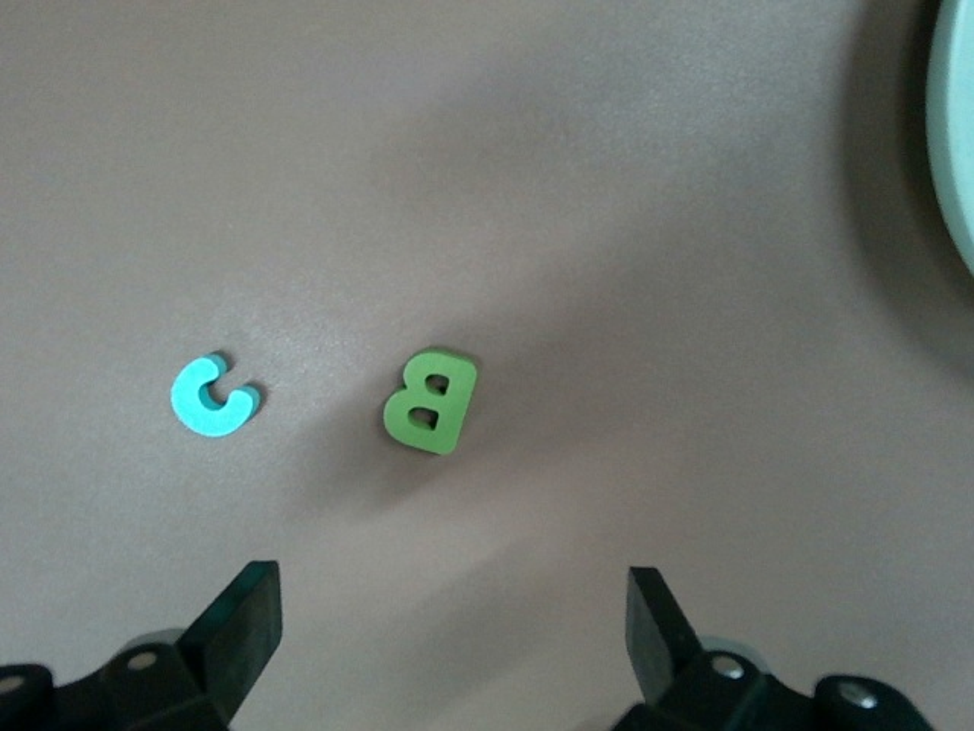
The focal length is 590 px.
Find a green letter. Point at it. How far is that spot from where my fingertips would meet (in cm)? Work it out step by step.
Where the fingertips would meet: at (454, 595), depth ≈ 16.4 cm
Green letter: at (437, 376), depth ≈ 19.2 cm
Ahead = object depth − fingertip depth = 19.2 − 16.4 = 2.8 cm
Right of the fingertips ≈ -0.7 cm
Down from the fingertips ≈ -6.1 cm
Distance = √(ahead² + right² + down²) = √(2.8² + (-0.7)² + (-6.1)²) = 6.7 cm
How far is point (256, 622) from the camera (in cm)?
13.6
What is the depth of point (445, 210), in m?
0.18
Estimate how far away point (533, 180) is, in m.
0.18
